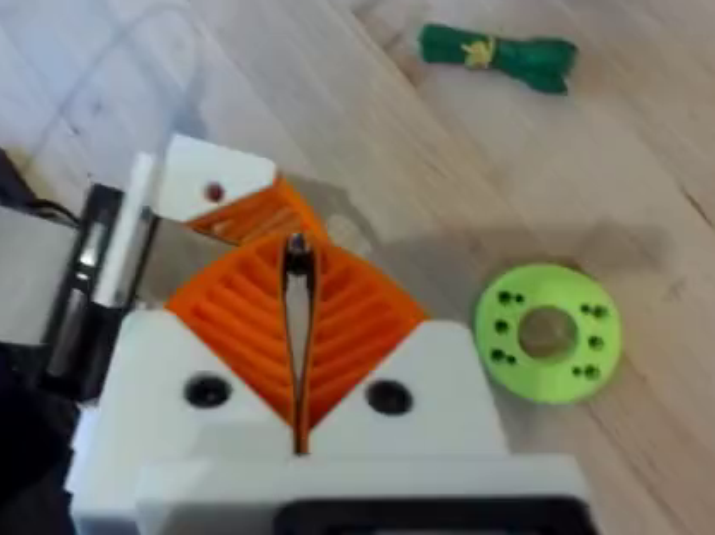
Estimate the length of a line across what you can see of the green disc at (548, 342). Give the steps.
Physical size ≈ 8.9 cm
Endpoints: (548, 264), (548, 402)
Apparent size = 402 - 264 = 138 px
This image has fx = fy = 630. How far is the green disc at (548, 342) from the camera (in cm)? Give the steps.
Distance from the camera = focal length · physical size / apparent size = 630 · 8.9 / 138 = 40.6 cm
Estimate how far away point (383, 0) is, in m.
0.449
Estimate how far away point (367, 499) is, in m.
0.092
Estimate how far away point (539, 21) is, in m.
0.425
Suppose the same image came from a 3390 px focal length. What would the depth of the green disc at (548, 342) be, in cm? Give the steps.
Distance from the camera = focal length · physical size / apparent size = 3390 · 8.9 / 138 = 218.6 cm
